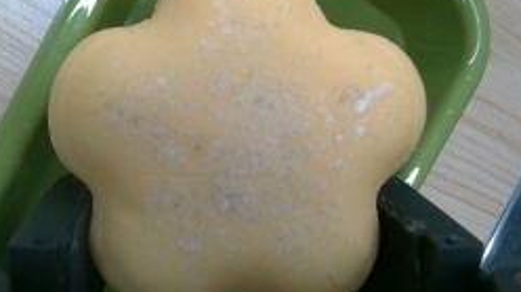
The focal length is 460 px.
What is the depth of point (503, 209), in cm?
16.3
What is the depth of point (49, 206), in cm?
7.8
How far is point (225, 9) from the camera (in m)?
0.07
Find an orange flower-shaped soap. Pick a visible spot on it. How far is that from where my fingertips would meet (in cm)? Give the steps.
Where the fingertips would meet: at (234, 213), depth ~ 11.2 cm
Orange flower-shaped soap: at (238, 110), depth ~ 7.0 cm
Ahead = object depth - fingertip depth = 7.0 - 11.2 = -4.2 cm
Right of the fingertips ~ -0.3 cm
Down from the fingertips ~ -1.8 cm
Distance = sqrt(ahead**2 + right**2 + down**2) = sqrt((-4.2)**2 + (-0.3)**2 + (-1.8)**2) = 4.6 cm
